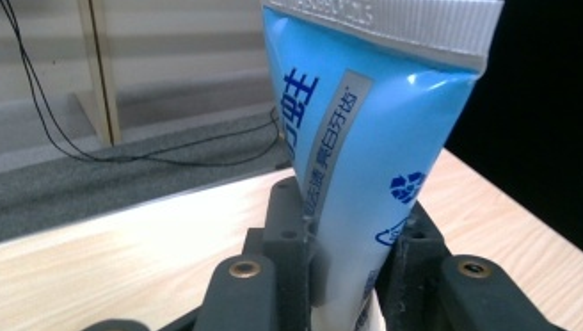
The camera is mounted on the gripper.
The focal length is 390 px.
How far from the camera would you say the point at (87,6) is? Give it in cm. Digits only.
116.5
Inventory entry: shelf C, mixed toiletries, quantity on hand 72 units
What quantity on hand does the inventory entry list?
72 units
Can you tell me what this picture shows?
A blue and white squeeze tube with Chinese writing on it is held upright between the dark jaws of a gripper, with a light wooden surface and some black cables behind it.
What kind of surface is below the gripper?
It is a light-coloured surface with a wood-grain look.
